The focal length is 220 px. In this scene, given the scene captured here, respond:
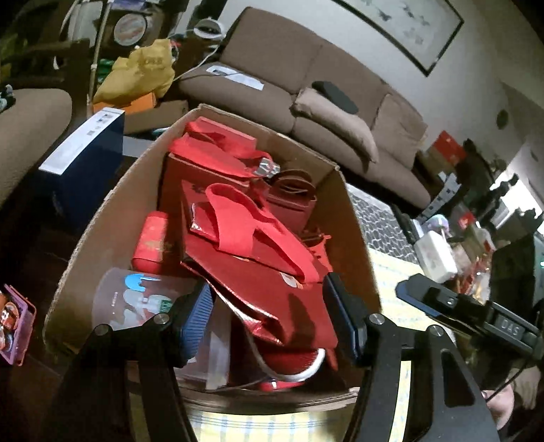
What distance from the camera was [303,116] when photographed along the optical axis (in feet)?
3.26

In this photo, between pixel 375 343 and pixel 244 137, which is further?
pixel 244 137

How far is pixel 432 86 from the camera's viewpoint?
4.483 ft

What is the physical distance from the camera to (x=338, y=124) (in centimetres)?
97.7

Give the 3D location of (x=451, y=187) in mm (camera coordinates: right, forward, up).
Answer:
(1850, 1653, 343)

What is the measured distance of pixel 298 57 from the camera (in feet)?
3.88

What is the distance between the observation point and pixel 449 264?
1.700 ft

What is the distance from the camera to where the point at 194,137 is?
9.81 inches

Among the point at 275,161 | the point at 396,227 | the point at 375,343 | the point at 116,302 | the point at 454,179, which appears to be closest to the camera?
the point at 375,343

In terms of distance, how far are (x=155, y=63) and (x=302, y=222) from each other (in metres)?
0.81

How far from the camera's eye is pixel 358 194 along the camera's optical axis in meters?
0.69

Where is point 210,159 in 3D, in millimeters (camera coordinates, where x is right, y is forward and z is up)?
(-70, 233, 70)

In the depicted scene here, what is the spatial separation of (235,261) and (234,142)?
0.18 m

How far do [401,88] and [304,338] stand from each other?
7.079 feet

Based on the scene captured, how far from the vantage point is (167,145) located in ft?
0.71

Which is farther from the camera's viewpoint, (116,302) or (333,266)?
(333,266)

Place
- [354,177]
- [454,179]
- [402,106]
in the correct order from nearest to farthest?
[354,177]
[402,106]
[454,179]

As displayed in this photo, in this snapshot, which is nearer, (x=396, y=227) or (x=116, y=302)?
(x=116, y=302)

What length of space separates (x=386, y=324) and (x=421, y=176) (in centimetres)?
195.7

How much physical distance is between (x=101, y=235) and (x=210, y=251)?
0.09 metres

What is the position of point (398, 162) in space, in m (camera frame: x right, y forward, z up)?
(1.008, 1.480, 0.462)

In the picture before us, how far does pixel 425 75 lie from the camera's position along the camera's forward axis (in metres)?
1.29

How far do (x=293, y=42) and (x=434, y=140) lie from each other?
1.82 meters
